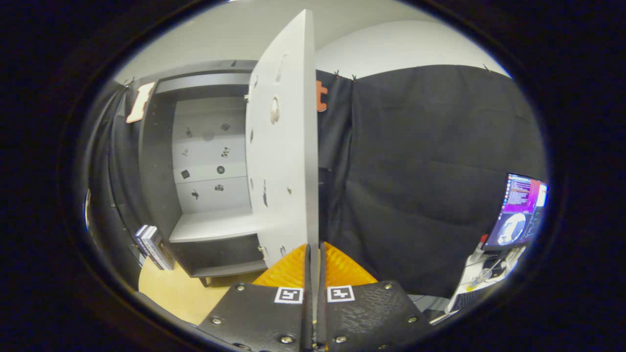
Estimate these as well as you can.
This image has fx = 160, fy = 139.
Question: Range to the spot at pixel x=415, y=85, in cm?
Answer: Close to 56.1 centimetres.

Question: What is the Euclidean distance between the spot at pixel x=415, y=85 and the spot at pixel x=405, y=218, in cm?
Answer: Somewhere around 83.2 centimetres.

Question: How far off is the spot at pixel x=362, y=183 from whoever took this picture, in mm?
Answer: Its depth is about 996 millimetres.

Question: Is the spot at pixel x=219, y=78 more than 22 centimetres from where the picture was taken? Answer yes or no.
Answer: Yes.

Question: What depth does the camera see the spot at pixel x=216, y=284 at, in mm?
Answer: About 449 millimetres from the camera.

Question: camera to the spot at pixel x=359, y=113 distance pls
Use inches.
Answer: Somewhere near 36.0 inches.

